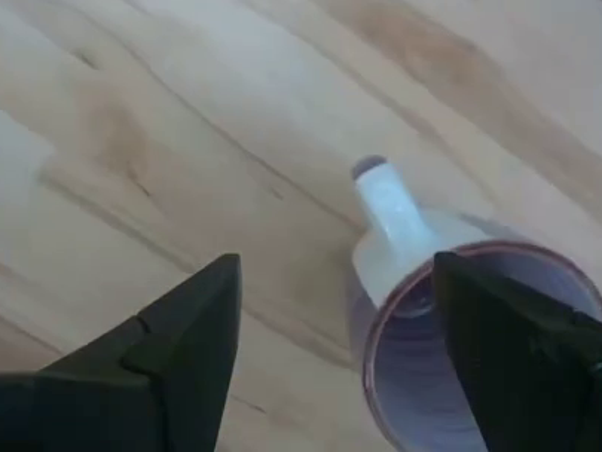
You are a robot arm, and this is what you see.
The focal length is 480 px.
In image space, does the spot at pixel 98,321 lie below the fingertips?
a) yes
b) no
a) yes
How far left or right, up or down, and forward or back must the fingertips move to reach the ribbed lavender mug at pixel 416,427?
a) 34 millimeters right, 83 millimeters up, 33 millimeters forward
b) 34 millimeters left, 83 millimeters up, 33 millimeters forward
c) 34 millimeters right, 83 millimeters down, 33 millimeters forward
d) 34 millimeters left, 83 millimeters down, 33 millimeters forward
c) 34 millimeters right, 83 millimeters down, 33 millimeters forward
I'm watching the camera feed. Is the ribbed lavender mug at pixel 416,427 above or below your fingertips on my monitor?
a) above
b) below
b) below
